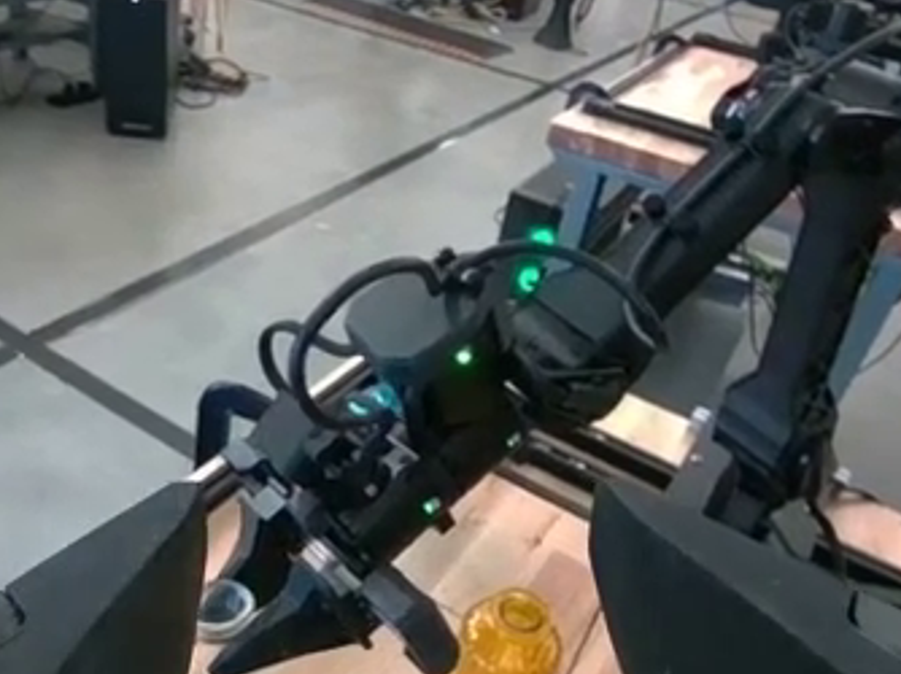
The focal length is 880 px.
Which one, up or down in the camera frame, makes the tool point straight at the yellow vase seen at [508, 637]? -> down
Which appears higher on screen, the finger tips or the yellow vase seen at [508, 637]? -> the finger tips
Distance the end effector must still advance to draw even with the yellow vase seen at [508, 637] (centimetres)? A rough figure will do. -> about 32 cm
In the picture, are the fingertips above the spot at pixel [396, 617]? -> yes
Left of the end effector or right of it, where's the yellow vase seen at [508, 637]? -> right
